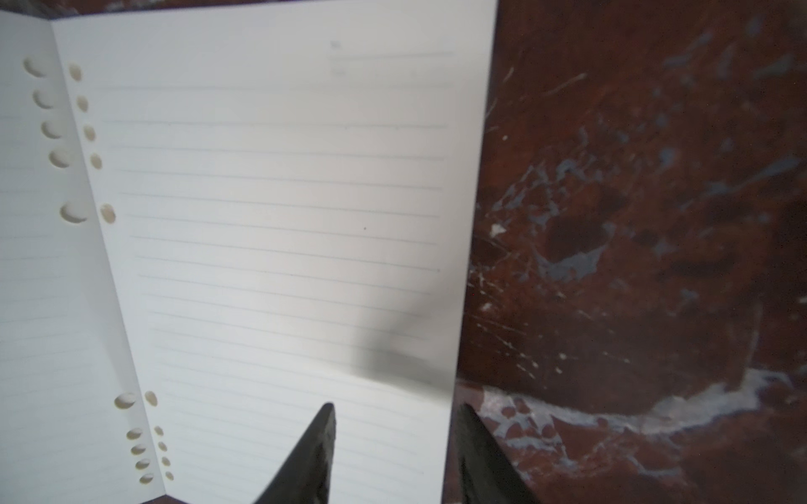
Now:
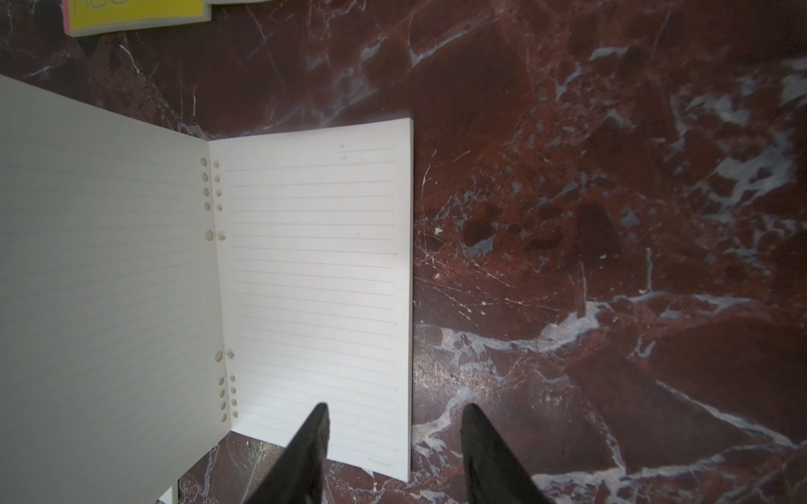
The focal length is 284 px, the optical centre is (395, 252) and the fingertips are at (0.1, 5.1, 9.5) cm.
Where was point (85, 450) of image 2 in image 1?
out of view
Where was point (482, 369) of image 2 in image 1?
[543, 448]
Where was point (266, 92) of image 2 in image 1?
out of view
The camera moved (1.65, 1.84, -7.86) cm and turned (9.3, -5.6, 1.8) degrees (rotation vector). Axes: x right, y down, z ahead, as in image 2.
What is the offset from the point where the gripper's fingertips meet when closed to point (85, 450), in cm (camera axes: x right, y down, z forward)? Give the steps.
Same point in image 1: out of view, so can't triangulate
Estimated depth ≈ 13.8 cm
Right of the camera ≈ -15.1 cm
Down from the camera ≈ 9.0 cm
Offset = (right, down, depth) - fingertips = (-15.1, 9.0, 13.8) - (0.1, 5.1, 9.5) = (-15.2, 3.9, 4.3) cm
Between the fingers? no
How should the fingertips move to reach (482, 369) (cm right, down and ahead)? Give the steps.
Same point in image 1: (543, 448)
Lens distortion: small
With the camera's turn undone = (543, 448) rotated by (-9.3, 5.6, -1.8) degrees = (615, 536)
Shift in y = 536 - 369 = 167 px
Pixels from centre = 536 - 252 = 284 px
Depth = (focal length × move down - pixels from centre × move ahead) / shift = (284 × 1.84 - 284 × (-7.86)) / 167 = (522.56 - (-2232.24)) / 167 = 2754.8 / 167 = 16.5 cm
Right of the camera ≈ 5.1 cm
Down from the camera ≈ 6.4 cm
Offset = (right, down, depth) - fingertips = (5.1, 6.4, 16.5) - (0.1, 5.1, 9.5) = (5.0, 1.3, 7.0) cm
Between the fingers? no
